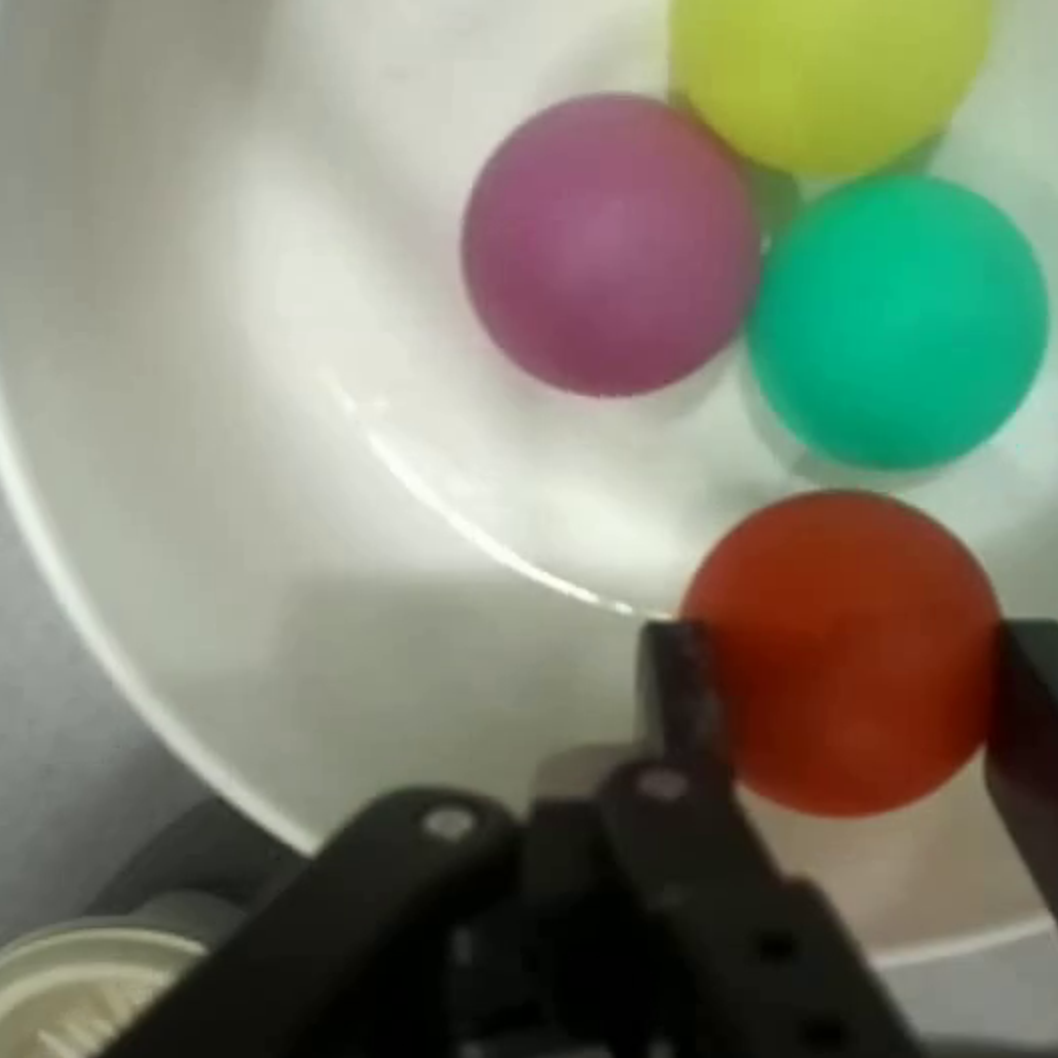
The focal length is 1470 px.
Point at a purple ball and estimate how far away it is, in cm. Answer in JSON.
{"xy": [609, 227], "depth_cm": 17.8}
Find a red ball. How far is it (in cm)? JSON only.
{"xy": [839, 601], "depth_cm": 16.4}
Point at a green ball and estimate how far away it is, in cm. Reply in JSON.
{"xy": [901, 307], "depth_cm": 18.1}
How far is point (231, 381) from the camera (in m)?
0.207
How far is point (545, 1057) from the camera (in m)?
0.123
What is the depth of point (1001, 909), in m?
0.200
